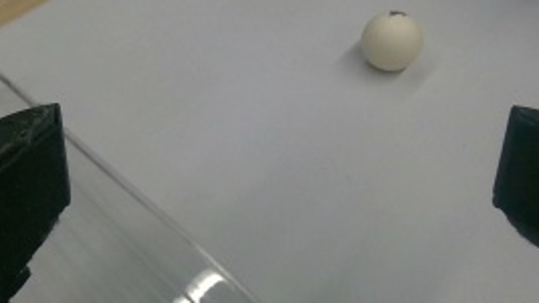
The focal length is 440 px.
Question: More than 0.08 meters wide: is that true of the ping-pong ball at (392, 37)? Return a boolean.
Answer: false

